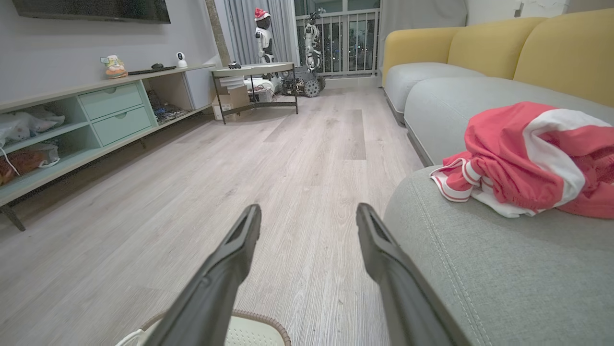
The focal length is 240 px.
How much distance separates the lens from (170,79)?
2.083m

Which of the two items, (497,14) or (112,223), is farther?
(497,14)

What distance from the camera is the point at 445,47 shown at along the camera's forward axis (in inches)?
95.83

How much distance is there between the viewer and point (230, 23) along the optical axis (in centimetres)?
337.5

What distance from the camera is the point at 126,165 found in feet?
5.380

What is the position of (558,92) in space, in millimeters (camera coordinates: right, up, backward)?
(996, 318, -911)

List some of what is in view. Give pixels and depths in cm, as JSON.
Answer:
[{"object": "small table", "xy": [254, 69], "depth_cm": 219.4}]

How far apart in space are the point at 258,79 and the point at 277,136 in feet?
5.593

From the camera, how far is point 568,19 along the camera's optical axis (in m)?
1.072

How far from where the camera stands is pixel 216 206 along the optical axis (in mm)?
1085

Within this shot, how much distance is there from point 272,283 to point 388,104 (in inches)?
89.83

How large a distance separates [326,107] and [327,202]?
69.41 inches

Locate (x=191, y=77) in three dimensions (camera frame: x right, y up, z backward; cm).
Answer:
(-101.0, 84.4, -210.0)

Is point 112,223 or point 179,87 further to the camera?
point 179,87

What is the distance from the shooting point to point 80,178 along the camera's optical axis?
4.982ft

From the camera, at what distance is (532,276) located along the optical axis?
0.249 meters

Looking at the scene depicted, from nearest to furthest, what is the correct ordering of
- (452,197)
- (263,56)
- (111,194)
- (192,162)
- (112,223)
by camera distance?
(452,197), (112,223), (111,194), (192,162), (263,56)

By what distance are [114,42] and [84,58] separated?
0.983 ft
